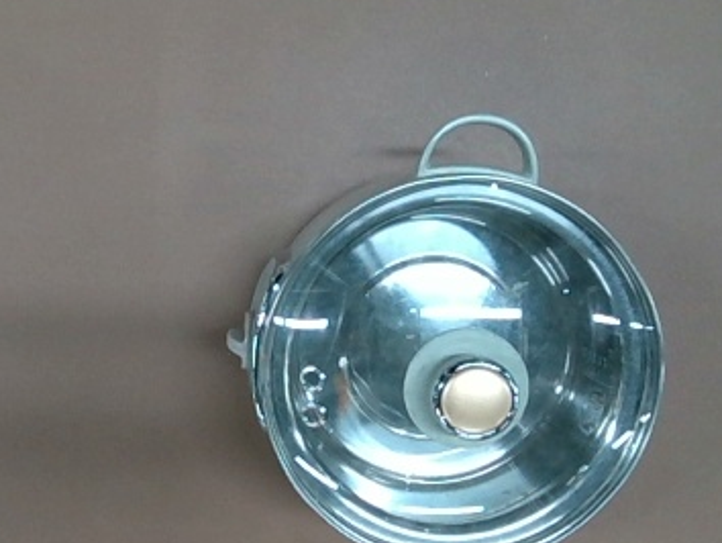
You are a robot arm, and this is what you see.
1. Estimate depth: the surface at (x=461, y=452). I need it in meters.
Depth: 0.552 meters.
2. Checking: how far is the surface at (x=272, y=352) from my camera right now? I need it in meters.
I'd estimate 0.480 meters.
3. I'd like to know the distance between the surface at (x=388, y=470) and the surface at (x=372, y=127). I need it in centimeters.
Straight line: 24.8 centimeters.
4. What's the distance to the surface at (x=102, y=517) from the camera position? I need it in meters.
Estimated at 0.601 meters.
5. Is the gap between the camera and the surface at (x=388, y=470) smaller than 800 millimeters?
yes
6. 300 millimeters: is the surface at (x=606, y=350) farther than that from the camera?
yes
